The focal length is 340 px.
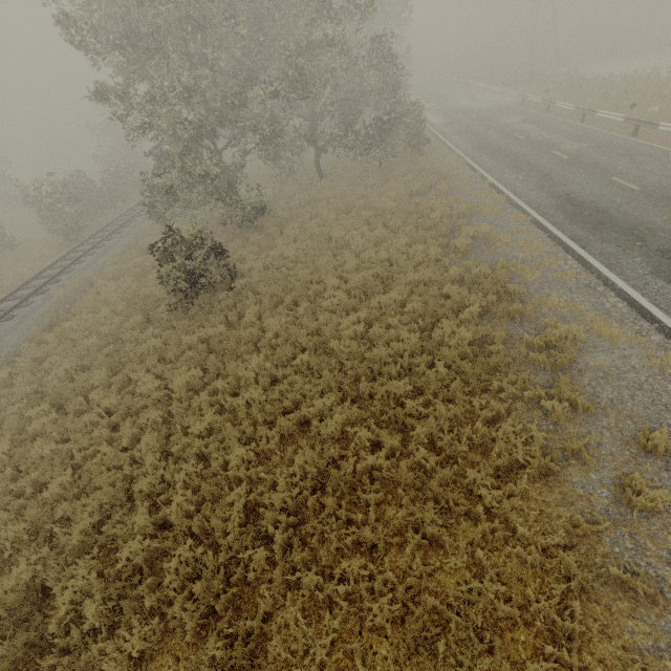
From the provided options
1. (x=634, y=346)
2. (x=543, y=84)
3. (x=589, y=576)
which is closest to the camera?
(x=589, y=576)

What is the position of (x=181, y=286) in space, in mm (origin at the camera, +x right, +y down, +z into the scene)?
(-5150, -1635, 11250)

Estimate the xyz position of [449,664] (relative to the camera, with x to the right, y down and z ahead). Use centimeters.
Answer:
(147, 424, 432)

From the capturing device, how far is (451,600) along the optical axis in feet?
15.8

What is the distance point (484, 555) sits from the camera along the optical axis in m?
5.13

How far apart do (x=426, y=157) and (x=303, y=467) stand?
1992 cm

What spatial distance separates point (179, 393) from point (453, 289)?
801cm

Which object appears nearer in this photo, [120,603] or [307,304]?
[120,603]

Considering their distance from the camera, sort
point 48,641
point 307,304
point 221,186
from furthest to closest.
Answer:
point 221,186 > point 307,304 > point 48,641

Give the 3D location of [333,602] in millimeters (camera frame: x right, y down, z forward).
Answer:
(-24, 4026, 5062)

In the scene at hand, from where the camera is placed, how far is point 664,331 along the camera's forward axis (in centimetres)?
734

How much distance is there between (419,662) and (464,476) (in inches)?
107

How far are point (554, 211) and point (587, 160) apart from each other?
561 centimetres

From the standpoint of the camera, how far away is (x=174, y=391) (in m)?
9.29

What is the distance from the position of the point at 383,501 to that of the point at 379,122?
62.8ft

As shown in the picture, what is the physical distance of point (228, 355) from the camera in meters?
9.75

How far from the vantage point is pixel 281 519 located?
5.86m

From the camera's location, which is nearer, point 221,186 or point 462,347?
point 462,347

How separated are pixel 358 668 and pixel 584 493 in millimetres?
4244

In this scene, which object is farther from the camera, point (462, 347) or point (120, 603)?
point (462, 347)

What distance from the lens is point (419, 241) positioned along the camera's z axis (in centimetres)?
1245

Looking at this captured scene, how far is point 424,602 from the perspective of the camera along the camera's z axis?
4.85 metres
